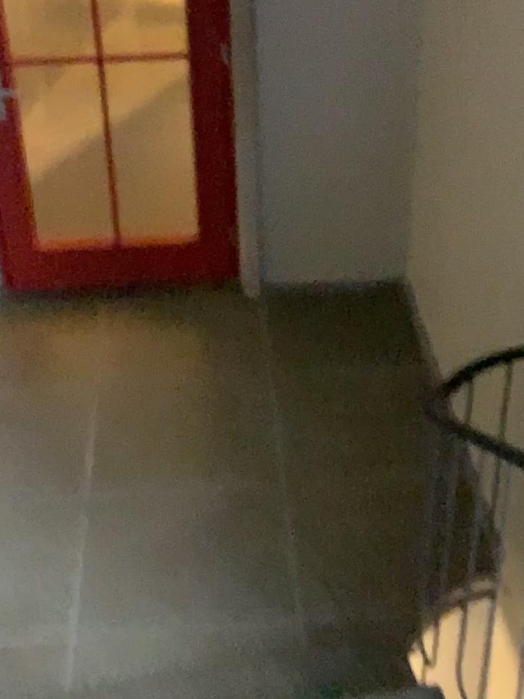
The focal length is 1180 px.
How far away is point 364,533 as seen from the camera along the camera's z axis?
4.11 m

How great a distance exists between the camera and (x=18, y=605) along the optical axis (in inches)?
152

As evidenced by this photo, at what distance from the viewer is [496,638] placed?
3453 millimetres

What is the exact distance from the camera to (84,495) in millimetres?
4319

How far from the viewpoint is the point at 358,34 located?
4781 millimetres

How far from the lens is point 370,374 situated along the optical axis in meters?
4.89

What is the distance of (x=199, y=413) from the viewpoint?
4720 mm

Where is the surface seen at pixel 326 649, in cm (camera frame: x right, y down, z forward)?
(19, 91, 358)

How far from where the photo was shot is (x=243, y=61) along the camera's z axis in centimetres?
487

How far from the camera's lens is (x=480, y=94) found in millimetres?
3872
